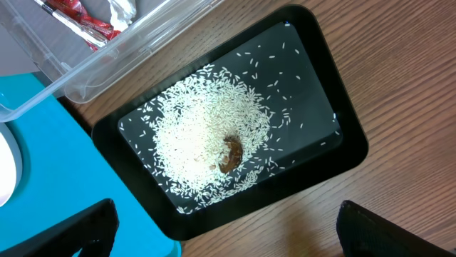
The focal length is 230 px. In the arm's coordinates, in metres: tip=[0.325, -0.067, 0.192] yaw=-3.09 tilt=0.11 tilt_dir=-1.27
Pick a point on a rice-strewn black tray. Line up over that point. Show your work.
Rice-strewn black tray: at (322, 143)
Where the gripper would land: (231, 105)
Error right in the picture ≈ 0.116 m
Error up in the picture ≈ -0.048 m
Picture right, in the arm's axes = (cos(yaw), sin(yaw)) = (cos(-3.09), sin(-3.09)) = (-0.999, -0.052)
Picture up, in the arm's axes = (-sin(yaw), cos(yaw)) = (0.052, -0.999)
Move = error right × picture right + error up × picture up = 0.116 × (-0.999, -0.052) + (-0.048) × (0.052, -0.999) = (-0.118, 0.042) m
New position = tip + move = (0.325, -0.067) + (-0.118, 0.042) = (0.207, -0.025) m
Distance to move = √((-0.118)² + 0.042²) = 0.125 m
Lined up already (within 0.02 m)? 0.125 ≥ 0.02, so no
